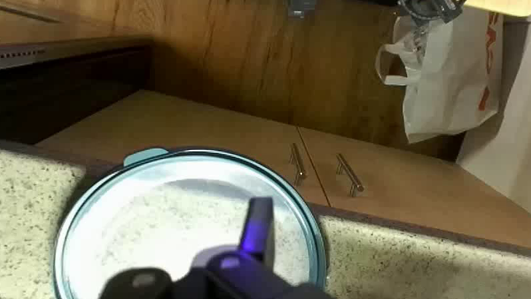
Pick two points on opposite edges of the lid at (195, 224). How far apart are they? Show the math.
Actual size ≈ 26.9 cm
Edge pixels: (55, 253), (304, 203)
Apparent size = √((304 - 55)² + (253 - 203)²) = 254 px
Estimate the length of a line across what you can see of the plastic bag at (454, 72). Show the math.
Actual size ≈ 31.0 cm
Edge pixels: (383, 82), (501, 67)
Apparent size = √((501 - 383)² + (82 - 67)²) = 119 px
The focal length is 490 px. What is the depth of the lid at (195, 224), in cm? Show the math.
Distance = focal length × actual size / apparent size = 490 × 26.9 / 254 = 51.9 cm
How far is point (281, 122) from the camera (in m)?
1.365
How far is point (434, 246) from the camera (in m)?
0.601
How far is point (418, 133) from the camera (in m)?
1.208
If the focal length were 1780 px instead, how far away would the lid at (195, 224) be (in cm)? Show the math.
Distance = focal length × actual size / apparent size = 1780 × 26.9 / 254 = 188.5 cm
